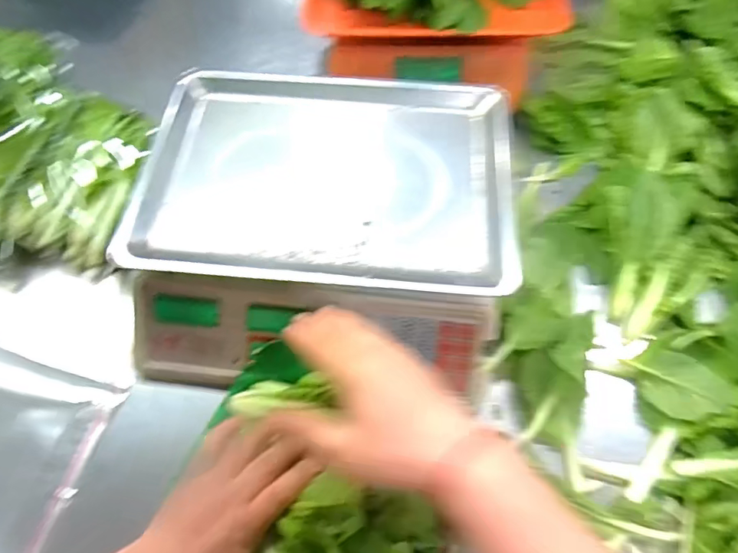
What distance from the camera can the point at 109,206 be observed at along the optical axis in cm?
52.4

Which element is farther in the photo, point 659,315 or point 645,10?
point 645,10

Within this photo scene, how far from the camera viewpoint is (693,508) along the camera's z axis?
1.440 feet

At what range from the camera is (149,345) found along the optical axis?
480mm

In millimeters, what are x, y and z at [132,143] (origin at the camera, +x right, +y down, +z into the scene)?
(-252, -141, 540)

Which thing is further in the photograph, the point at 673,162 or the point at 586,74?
the point at 586,74

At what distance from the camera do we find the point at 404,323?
45.4 centimetres

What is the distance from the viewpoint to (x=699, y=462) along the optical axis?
17.49 inches

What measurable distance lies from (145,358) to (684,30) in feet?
2.574

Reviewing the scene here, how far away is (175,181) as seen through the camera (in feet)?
1.602

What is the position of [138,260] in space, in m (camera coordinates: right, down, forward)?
(-0.196, -0.014, 0.431)

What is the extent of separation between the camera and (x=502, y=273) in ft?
1.408

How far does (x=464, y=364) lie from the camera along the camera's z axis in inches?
18.12

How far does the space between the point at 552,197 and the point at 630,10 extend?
1.129ft

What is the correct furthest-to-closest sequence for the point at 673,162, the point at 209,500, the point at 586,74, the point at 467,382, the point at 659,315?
the point at 586,74, the point at 673,162, the point at 659,315, the point at 467,382, the point at 209,500

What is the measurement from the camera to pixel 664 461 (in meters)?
0.454

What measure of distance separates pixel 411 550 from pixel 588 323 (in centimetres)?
26.5

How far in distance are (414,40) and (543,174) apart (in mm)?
217

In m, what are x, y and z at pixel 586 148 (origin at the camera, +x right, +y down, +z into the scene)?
(0.264, -0.155, 0.633)

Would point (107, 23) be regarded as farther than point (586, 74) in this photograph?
Yes

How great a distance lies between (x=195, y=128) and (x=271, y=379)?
0.863ft

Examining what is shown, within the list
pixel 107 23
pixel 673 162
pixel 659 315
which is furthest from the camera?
pixel 107 23

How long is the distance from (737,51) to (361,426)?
62.3cm
